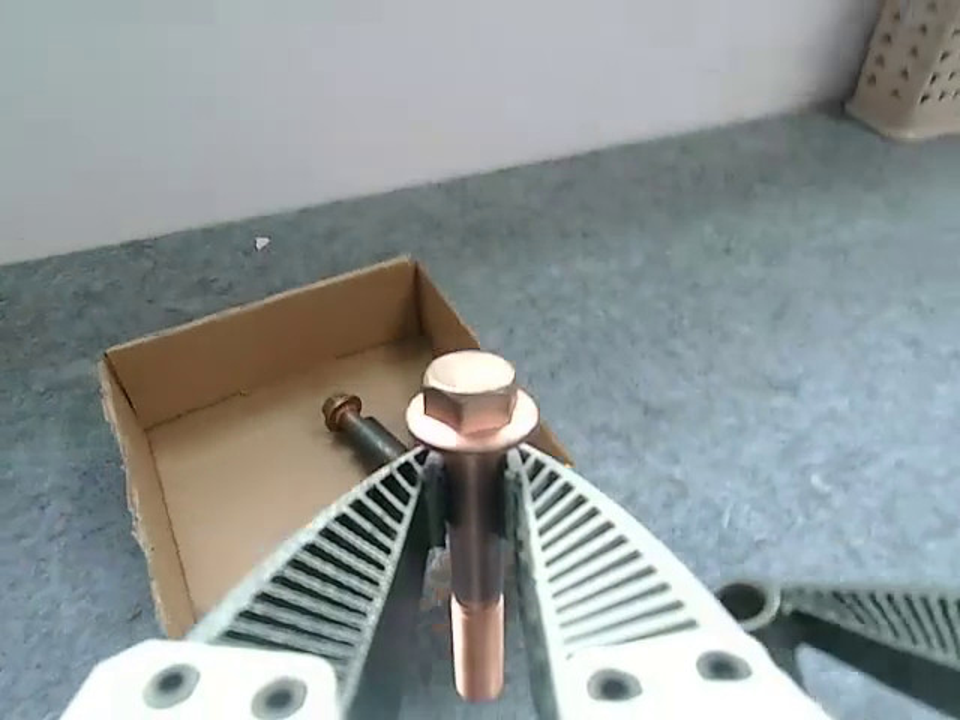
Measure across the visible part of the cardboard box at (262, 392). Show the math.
True size: about 17.2 cm
Edges: (130, 505), (414, 263)
Apparent size = sqrt((414 - 130)^2 + (505 - 263)^2) = 373 px
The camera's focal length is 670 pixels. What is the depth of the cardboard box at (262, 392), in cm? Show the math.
Distance from the camera = focal length * true size / apparent size = 670 * 17.2 / 373 = 30.9 cm
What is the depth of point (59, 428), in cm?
33.6
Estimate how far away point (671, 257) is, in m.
0.438
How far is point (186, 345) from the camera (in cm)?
31.2
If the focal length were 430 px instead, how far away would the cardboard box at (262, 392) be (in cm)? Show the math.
Distance from the camera = focal length * true size / apparent size = 430 * 17.2 / 373 = 19.8 cm
